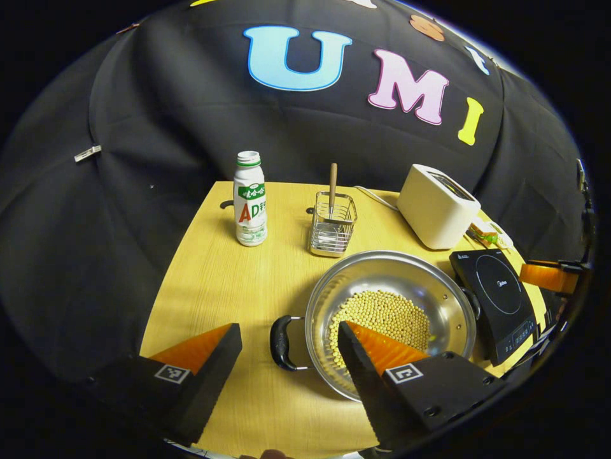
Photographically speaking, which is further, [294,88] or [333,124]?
[333,124]

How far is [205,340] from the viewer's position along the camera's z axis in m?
0.10

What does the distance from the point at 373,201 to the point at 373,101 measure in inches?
15.41

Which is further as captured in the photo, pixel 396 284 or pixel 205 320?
pixel 396 284

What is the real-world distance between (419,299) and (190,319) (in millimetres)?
382

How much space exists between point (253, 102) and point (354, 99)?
313mm

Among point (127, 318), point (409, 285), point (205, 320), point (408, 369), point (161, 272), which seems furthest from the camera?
point (161, 272)

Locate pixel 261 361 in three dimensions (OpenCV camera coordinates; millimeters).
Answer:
(-54, 201, 214)

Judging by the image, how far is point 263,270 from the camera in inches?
13.75

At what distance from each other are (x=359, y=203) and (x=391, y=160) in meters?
0.29

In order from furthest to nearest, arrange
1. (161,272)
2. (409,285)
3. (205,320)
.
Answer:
1. (161,272)
2. (409,285)
3. (205,320)

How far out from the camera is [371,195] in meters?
0.65

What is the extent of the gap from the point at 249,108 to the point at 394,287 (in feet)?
2.06

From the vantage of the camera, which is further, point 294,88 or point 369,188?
point 369,188

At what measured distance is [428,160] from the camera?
0.71m

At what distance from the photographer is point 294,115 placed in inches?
20.77

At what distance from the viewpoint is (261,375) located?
7.72 inches

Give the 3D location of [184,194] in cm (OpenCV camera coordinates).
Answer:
(-41.4, -14.2, 60.2)

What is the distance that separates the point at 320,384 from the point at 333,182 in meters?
0.40

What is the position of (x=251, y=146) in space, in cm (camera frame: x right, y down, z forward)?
(-16.2, -29.4, 56.7)

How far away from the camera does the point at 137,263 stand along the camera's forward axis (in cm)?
55.4

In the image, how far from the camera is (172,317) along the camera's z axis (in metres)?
0.24

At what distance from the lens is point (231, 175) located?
0.61 metres
